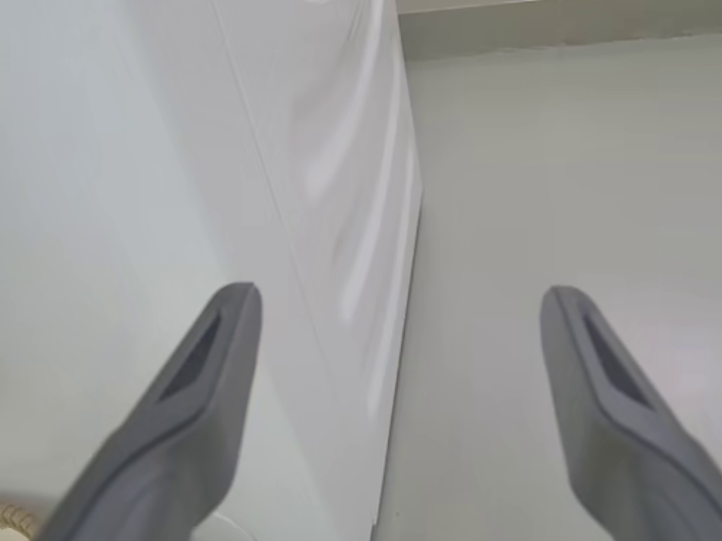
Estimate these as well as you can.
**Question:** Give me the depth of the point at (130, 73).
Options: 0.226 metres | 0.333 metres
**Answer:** 0.226 metres

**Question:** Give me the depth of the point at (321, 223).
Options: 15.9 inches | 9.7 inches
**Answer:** 15.9 inches

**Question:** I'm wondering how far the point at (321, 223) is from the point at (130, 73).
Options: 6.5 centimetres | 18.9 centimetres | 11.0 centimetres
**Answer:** 18.9 centimetres

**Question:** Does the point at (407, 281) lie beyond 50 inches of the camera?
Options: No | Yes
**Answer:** No

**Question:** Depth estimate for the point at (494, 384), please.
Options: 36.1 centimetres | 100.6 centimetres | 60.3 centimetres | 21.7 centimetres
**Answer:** 60.3 centimetres

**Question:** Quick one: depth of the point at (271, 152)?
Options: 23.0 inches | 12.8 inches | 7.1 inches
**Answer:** 12.8 inches

